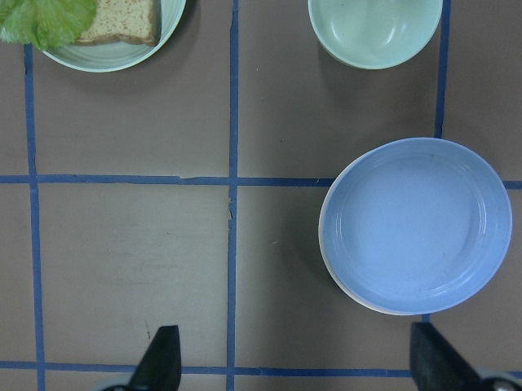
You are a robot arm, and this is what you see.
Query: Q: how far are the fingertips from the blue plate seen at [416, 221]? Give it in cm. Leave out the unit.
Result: 33.8
